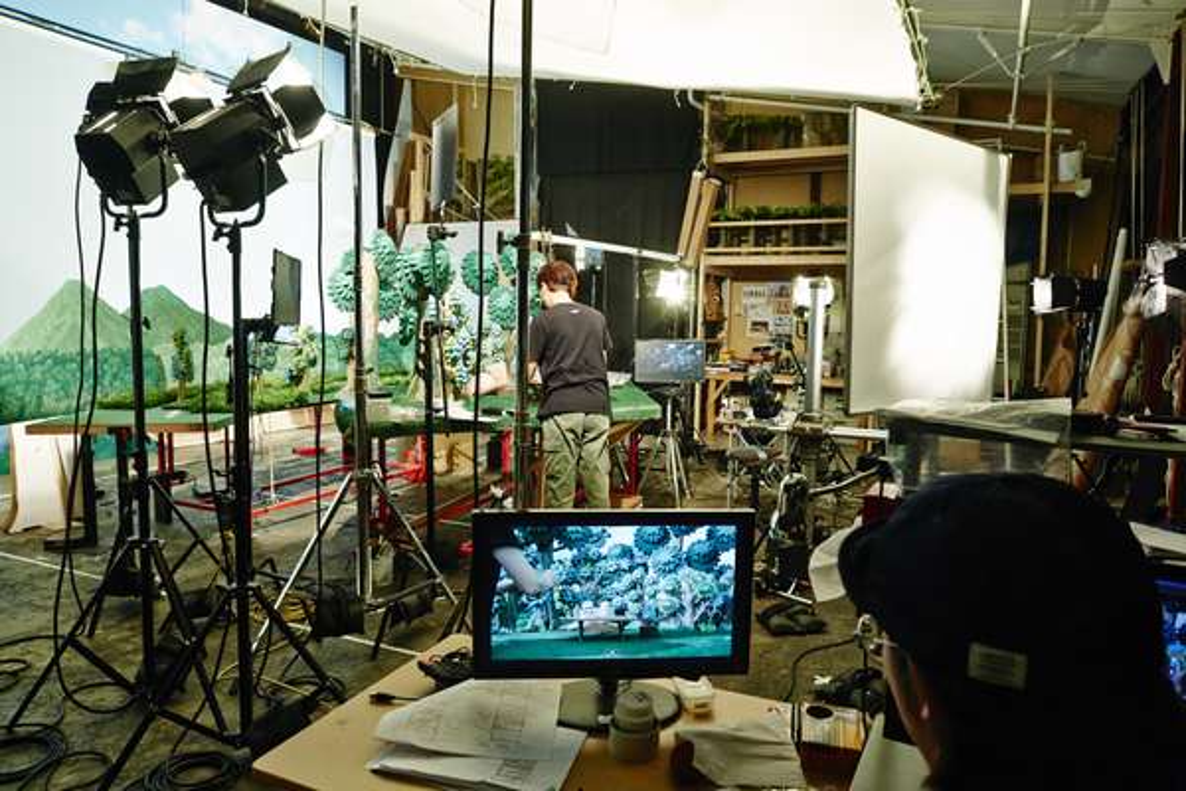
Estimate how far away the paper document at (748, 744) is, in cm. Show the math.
Edges: (677, 740), (793, 741)
Real size: about 18.6 cm
Apparent size = sqrt((793 - 677)^2 + (741 - 740)^2) = 116 px
Focal length: about 770 px
Distance from the camera = focal length * real size / apparent size = 770 * 18.6 / 116 = 123.5 cm
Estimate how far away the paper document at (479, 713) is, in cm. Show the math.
Edges: (376, 727), (559, 727)
Real size: about 31.3 cm
Apparent size = 559 - 376 = 183 px
Distance from the camera = focal length * real size / apparent size = 770 * 31.3 / 183 = 131.7 cm
